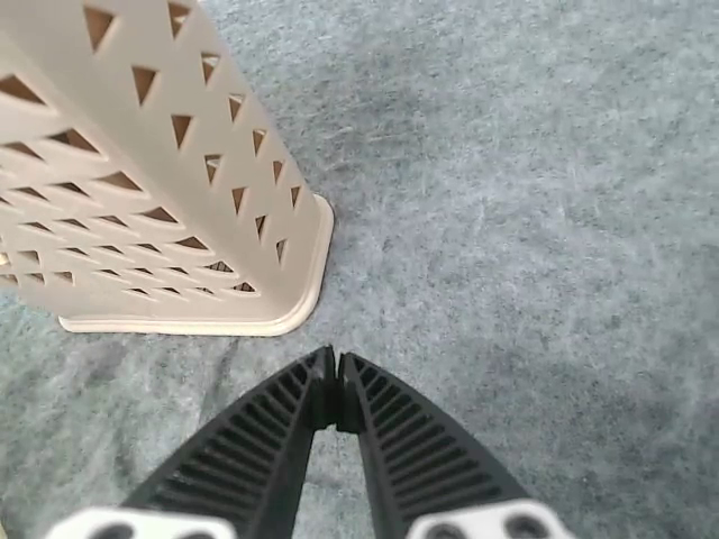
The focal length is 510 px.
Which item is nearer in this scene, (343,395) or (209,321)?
(343,395)

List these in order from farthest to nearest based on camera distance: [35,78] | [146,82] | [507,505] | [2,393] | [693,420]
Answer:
[2,393], [693,420], [146,82], [35,78], [507,505]

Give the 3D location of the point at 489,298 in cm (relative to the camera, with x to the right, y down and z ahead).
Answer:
(4.5, 1.0, 19.3)

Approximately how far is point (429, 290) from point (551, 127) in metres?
0.092

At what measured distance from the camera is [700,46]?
220 millimetres

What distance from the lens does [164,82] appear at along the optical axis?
138 millimetres

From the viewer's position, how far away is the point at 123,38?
124mm

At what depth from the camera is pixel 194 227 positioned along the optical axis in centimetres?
15.5

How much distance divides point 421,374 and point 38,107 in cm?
14.0

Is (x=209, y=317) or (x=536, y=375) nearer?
(x=536, y=375)

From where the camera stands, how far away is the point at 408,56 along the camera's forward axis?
27.9 cm

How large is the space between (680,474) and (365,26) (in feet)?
0.905

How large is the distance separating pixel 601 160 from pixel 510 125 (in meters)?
0.044

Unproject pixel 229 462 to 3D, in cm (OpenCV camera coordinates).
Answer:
(-2.5, 3.3, 8.9)

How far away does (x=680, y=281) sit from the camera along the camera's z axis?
0.572 ft

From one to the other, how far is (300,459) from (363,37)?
0.265 metres

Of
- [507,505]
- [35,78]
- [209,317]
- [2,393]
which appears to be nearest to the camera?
[507,505]

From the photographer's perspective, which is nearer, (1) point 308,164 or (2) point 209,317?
(2) point 209,317

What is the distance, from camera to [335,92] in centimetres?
28.3

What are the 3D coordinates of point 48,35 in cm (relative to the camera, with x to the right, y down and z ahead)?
(-6.8, -5.0, 10.7)

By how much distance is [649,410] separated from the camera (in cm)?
15.8

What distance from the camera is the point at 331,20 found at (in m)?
0.320

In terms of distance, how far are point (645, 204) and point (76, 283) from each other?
22.3 cm
